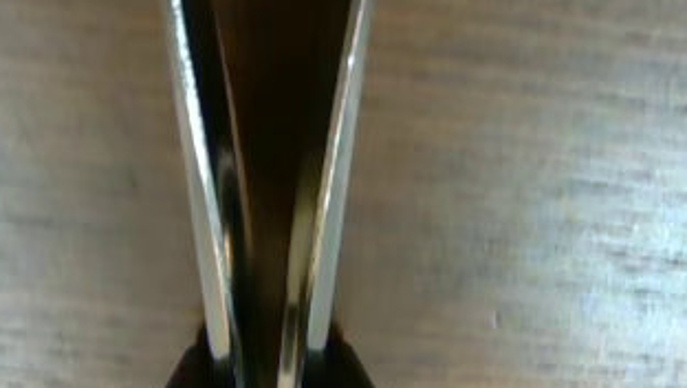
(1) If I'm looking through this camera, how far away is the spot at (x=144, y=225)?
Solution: 8.4 centimeters
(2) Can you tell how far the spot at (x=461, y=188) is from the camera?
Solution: 8.5 centimeters
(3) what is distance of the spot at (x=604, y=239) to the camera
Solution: 9.1 centimeters
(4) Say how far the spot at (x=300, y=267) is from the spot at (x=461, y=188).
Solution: 2.2 centimeters
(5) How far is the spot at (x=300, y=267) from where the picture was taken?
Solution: 8.9 centimeters
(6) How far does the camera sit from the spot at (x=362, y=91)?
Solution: 7.6 centimeters
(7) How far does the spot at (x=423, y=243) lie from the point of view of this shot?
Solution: 8.9 centimeters
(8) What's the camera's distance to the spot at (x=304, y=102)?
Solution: 7.7 centimeters
